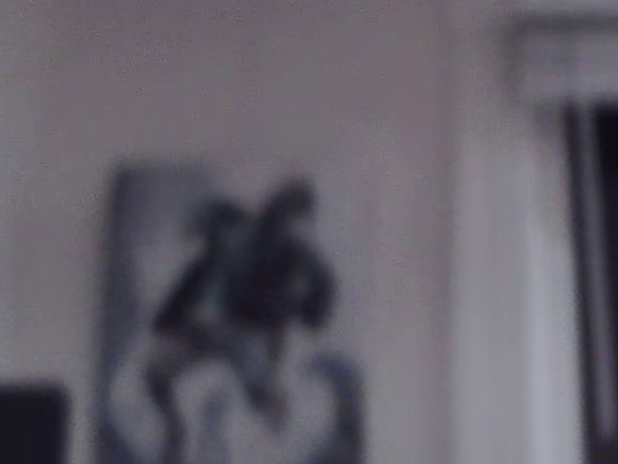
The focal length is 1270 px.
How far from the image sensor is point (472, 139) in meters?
1.97

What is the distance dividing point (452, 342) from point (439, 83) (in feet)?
1.45

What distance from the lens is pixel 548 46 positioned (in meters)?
1.99

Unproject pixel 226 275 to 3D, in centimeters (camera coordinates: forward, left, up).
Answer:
(196.8, 12.9, -6.8)

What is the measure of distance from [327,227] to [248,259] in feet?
0.43

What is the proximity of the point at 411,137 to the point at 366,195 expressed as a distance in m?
0.12

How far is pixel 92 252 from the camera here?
2030 mm

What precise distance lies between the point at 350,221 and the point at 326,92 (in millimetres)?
242

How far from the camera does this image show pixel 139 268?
2.00m

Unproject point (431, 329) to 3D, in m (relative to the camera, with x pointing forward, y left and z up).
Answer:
(1.867, -0.181, -0.145)

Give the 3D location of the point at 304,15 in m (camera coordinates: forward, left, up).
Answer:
(2.134, 0.011, 0.370)

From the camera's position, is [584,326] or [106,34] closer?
[584,326]

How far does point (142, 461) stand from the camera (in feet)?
6.16

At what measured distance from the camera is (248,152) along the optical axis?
2043mm

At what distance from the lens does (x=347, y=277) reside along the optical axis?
192.7 cm

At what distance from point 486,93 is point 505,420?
21.24 inches

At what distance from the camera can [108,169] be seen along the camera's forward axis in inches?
82.10

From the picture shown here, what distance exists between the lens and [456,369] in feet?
5.99

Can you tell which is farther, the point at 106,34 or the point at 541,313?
the point at 106,34

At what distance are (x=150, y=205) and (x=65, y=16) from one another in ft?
1.48
